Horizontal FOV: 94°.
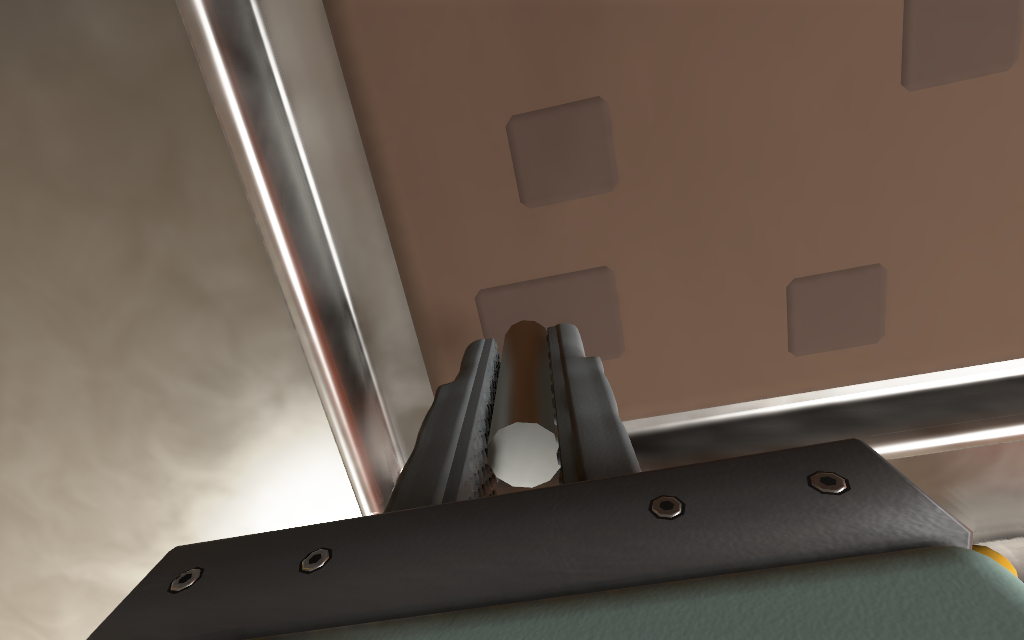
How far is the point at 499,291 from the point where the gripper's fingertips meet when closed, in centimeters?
6.3

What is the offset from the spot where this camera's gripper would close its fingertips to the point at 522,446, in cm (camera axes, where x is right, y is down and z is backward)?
(-0.3, 1.7, 6.1)

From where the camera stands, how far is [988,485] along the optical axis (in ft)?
1.088

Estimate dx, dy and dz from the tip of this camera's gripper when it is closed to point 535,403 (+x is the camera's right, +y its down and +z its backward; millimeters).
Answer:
(1, 7, 53)

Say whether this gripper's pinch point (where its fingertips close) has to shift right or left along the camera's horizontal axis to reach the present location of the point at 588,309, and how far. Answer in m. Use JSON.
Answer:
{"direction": "right", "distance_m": 0.033}

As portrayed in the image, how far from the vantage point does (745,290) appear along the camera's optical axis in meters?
0.235

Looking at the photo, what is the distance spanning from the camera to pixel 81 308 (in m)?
0.317

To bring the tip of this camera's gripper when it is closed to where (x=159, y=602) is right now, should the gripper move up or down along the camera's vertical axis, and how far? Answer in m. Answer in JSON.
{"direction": "down", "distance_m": 0.025}

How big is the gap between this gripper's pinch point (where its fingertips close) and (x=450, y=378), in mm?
83

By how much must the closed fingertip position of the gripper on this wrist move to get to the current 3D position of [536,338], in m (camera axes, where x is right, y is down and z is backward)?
(0.004, -0.009, 0.002)

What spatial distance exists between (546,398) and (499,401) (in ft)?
0.046

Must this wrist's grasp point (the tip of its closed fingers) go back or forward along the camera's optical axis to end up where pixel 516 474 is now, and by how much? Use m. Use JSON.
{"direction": "back", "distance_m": 0.059}

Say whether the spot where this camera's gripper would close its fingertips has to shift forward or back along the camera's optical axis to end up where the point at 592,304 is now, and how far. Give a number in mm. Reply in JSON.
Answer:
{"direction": "forward", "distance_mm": 54}

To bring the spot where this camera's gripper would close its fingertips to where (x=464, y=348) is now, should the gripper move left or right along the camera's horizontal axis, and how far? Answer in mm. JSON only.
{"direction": "left", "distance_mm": 31}

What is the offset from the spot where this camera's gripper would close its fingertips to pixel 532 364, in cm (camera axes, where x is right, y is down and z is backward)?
(0.1, -0.1, 2.7)

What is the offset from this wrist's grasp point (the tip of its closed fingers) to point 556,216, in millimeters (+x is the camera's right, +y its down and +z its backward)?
(16, -65, -43)

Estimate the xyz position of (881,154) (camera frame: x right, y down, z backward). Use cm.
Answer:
(16.6, -7.4, -21.4)

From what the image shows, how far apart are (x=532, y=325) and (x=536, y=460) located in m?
0.080

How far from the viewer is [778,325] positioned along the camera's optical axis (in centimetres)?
24.0
